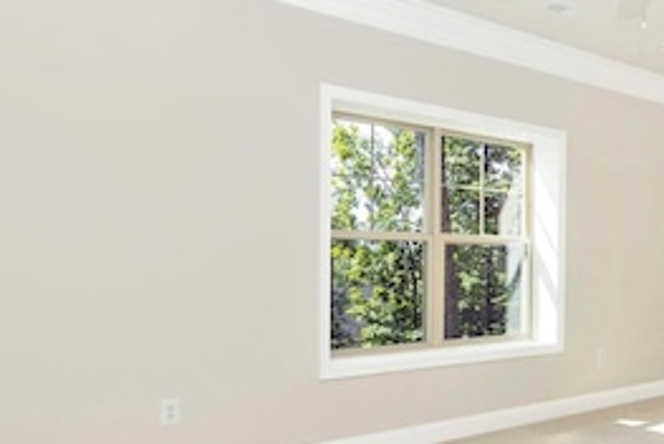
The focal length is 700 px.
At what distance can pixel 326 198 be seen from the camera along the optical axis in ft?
13.2

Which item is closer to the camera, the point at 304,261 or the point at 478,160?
the point at 304,261

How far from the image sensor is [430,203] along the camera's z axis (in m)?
4.68

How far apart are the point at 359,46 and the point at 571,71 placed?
1.80 meters

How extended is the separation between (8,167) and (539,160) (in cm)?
339

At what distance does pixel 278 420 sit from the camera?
3811 mm

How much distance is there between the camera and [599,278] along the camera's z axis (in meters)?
5.11

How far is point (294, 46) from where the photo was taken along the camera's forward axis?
157 inches

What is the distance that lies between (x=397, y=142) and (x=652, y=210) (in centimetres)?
240

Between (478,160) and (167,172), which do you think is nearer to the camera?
(167,172)

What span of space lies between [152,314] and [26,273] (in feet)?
1.78

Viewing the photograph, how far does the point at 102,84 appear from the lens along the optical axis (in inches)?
139

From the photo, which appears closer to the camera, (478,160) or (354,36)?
(354,36)

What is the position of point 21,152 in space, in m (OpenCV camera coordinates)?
(-1.25, -0.27, 3.36)

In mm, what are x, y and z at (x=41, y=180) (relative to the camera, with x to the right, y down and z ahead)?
(-1192, -157, 3381)

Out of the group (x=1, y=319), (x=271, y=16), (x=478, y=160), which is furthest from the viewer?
(x=478, y=160)

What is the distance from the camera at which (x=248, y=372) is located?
376cm

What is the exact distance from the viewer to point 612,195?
17.1ft

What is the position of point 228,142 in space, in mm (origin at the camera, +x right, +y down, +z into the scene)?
(-476, -386, 3786)

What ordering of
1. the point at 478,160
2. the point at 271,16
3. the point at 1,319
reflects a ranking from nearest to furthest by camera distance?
the point at 1,319, the point at 271,16, the point at 478,160

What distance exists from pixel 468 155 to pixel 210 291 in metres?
2.15

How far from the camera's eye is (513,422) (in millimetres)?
4594

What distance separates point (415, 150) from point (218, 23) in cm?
150
